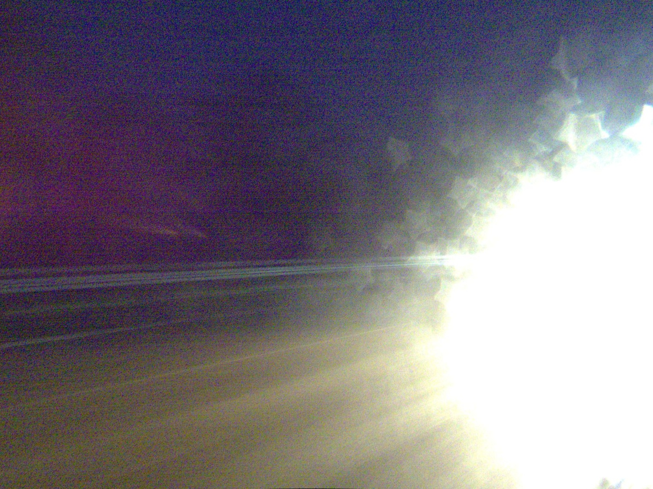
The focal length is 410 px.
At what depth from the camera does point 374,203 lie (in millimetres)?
36293

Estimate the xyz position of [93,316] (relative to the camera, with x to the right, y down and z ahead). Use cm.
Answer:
(-477, 141, 819)

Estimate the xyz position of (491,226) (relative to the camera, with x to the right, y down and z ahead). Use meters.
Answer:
(13.95, -1.43, 34.62)

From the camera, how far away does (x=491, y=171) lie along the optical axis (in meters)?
30.8

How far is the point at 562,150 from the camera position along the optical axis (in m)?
44.4

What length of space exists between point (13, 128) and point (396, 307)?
43.9 feet

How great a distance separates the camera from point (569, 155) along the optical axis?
40129mm

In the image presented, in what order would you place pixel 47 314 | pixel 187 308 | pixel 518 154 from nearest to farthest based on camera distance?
pixel 47 314 < pixel 187 308 < pixel 518 154

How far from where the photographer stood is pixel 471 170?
29.8m

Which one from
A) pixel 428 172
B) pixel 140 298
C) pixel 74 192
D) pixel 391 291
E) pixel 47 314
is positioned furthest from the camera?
pixel 428 172

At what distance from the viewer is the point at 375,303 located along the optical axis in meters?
10.1

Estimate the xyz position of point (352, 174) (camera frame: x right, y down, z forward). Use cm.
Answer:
(199, -516, 3109)

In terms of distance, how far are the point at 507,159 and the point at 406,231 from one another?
10344 millimetres

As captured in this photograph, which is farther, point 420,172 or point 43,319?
point 420,172

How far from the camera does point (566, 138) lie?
40.5 meters

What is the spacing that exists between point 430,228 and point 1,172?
29455 millimetres

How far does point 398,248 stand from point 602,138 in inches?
1025

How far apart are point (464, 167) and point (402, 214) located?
6993mm

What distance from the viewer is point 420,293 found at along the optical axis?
12.1 metres

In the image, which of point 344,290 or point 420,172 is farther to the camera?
point 420,172

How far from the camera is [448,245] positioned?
32.4 meters

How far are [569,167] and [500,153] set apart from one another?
20.3 m

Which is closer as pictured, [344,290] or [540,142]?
[344,290]
